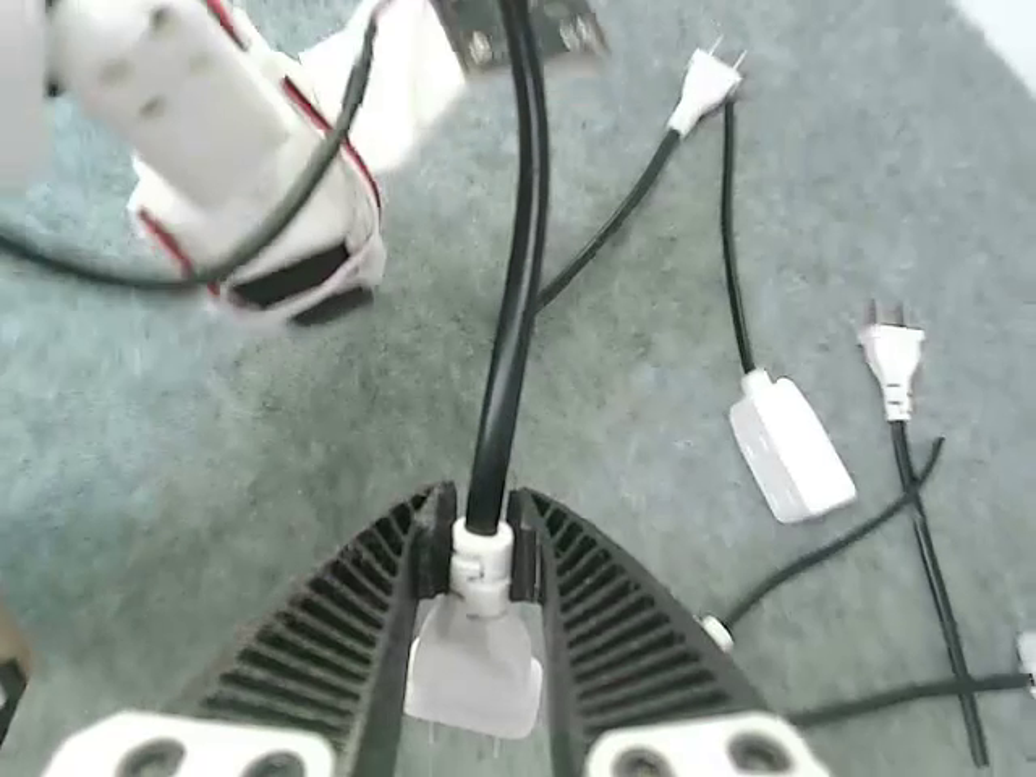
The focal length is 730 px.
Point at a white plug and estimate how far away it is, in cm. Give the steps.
Position in the image: (785, 445)
Opposite edges: (747, 374), (822, 514)
Apparent size = sqrt((822 - 747)**2 + (514 - 374)**2) = 159 px
True size ~ 5.9 cm
Depth = focal length * true size / apparent size = 730 * 5.9 / 159 = 27.1 cm
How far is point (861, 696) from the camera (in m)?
0.272
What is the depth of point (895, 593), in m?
0.286
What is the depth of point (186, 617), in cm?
24.4
